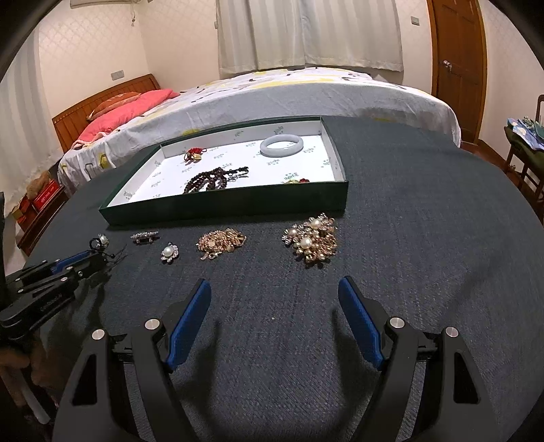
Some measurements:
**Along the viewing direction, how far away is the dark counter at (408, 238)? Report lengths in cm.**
16.0 centimetres

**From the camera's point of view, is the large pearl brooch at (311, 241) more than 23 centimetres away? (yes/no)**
no

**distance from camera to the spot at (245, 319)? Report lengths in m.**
0.135 metres

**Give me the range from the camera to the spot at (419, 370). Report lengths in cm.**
8.5 centimetres

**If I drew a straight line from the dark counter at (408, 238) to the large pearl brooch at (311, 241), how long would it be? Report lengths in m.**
0.092 metres

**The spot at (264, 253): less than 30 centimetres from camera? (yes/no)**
yes

